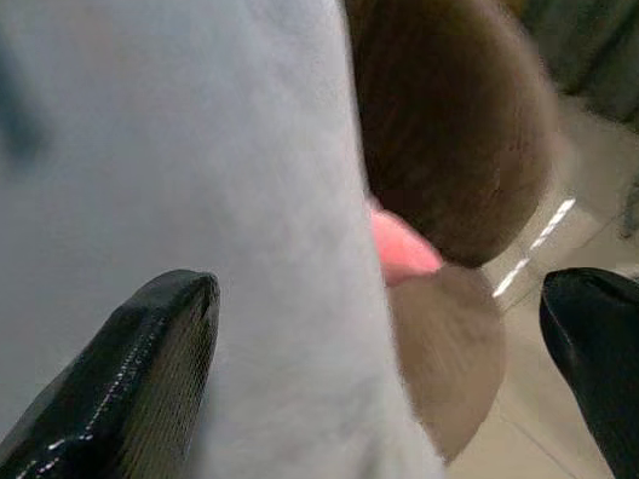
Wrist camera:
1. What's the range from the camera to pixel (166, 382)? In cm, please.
Depth: 7.3 centimeters.
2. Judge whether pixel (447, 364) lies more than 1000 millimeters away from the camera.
no
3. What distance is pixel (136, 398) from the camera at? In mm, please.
65 millimeters, roughly.
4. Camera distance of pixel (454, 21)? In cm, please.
That's 59.4 centimeters.
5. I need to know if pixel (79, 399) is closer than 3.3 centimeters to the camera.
no
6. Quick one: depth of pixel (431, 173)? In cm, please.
Its depth is about 62.1 centimeters.
